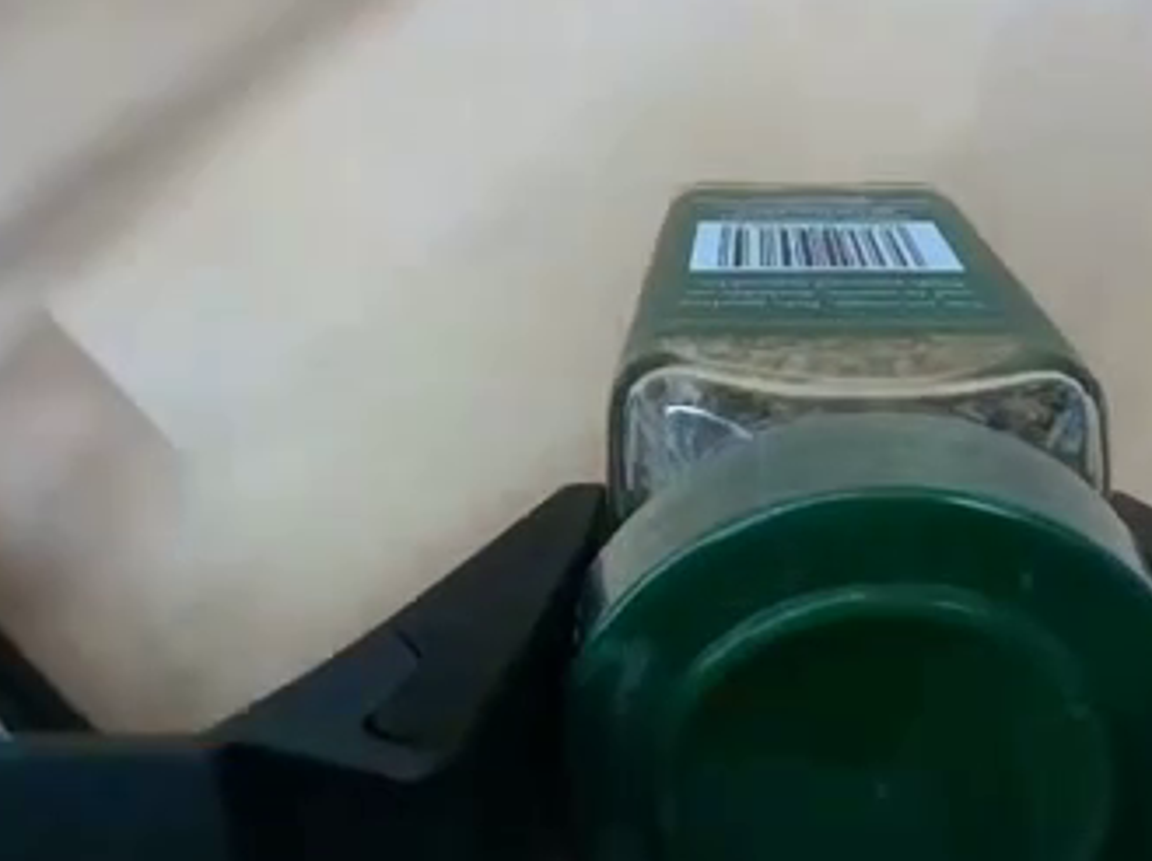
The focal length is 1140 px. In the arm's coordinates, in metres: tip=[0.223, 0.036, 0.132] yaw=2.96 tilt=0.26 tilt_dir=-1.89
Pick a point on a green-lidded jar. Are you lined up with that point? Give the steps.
Green-lidded jar: at (870, 596)
Where the gripper would land: (812, 544)
Error right in the image ≈ 0.000 m
Error up in the image ≈ 0.008 m (as if seen from straight overhead; perspective puts the point's pixel below the landing spot)
Image right, in the arm's axes = (cos(yaw), sin(yaw)) = (cos(2.96), sin(2.96)) = (-0.984, 0.181)
Image up, in the arm's axes = (-sin(yaw), cos(yaw)) = (-0.181, -0.984)
Move = error right × image right + error up × image up = 0.000 × (-0.984, 0.181) + 0.008 × (-0.181, -0.984) = (-0.001, -0.008) m
Target = tip + move = (0.223, 0.036) + (-0.001, -0.008) = (0.222, 0.028) m
Distance to move = √((-0.001)² + (-0.008)²) = 0.008 m
Lined up (within 0.02 m)? 0.008 < 0.02, so yes
